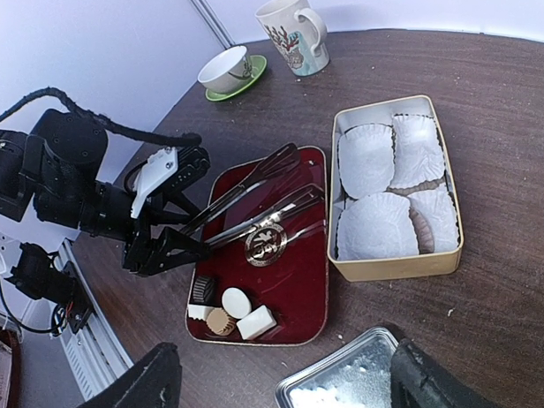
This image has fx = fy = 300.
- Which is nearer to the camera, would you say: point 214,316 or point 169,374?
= point 169,374
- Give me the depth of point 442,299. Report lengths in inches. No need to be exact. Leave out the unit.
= 9
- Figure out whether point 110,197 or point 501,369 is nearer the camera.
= point 501,369
